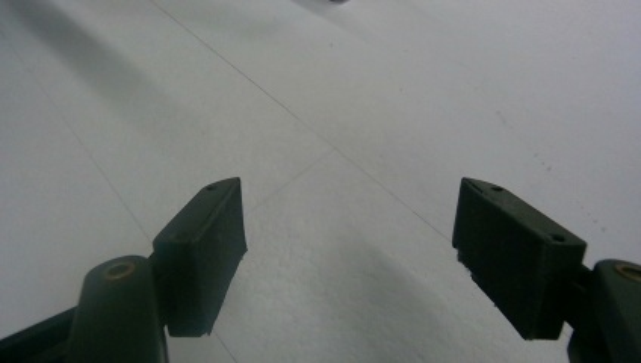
Need the closer of the spot at x=207, y=338 and the spot at x=112, y=294 to the camera.
the spot at x=112, y=294
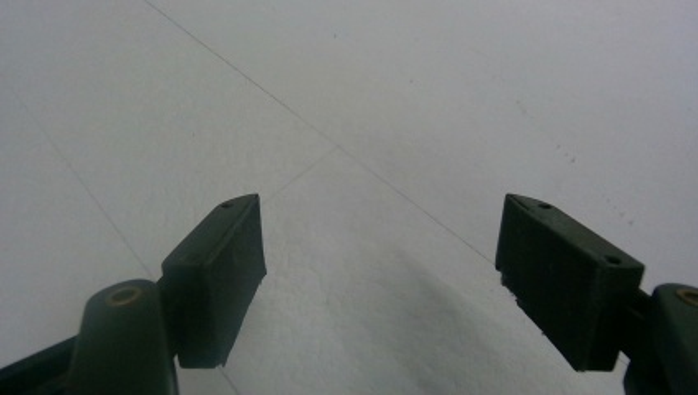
Need the closer of the spot at x=69, y=40 and the spot at x=111, y=104 to the camera.
the spot at x=111, y=104
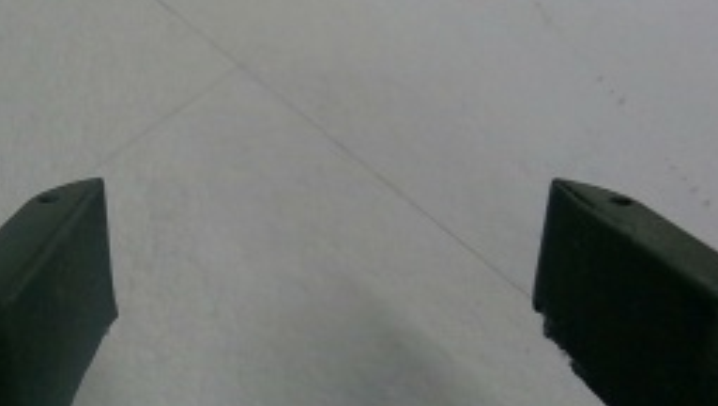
Need the closer of the spot at x=710, y=260 and the spot at x=505, y=12 to the camera.
the spot at x=710, y=260
